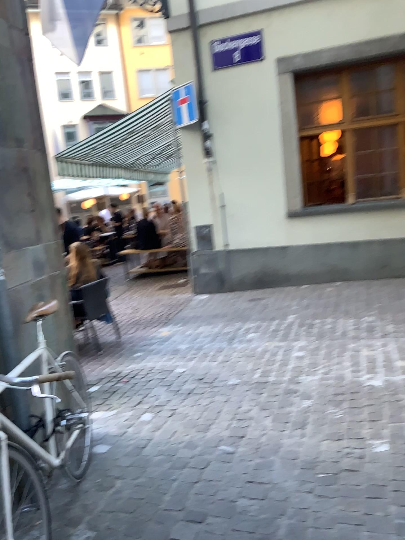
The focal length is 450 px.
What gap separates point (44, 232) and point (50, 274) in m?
0.25

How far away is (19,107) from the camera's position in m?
2.38

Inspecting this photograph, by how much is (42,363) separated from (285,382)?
191cm

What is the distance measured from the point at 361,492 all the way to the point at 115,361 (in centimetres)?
299

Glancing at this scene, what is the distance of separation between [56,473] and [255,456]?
1.07 meters

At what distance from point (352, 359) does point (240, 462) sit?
5.36ft

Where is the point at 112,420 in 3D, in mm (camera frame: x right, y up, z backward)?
(-617, -1024, -3073)

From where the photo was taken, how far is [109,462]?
2.51 meters

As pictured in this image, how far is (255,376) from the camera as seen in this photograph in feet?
11.8

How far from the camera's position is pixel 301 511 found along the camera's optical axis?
1947 mm

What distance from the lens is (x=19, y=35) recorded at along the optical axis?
2417mm

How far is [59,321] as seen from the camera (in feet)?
8.80

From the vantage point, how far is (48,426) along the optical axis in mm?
2166

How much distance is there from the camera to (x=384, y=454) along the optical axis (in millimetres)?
2300

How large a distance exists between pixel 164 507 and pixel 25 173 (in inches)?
71.6

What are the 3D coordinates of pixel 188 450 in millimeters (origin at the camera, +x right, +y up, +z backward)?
(-83, -1026, -2574)

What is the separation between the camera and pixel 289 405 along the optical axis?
9.79ft

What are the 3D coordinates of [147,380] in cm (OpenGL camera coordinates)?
(-46, -94, -383)
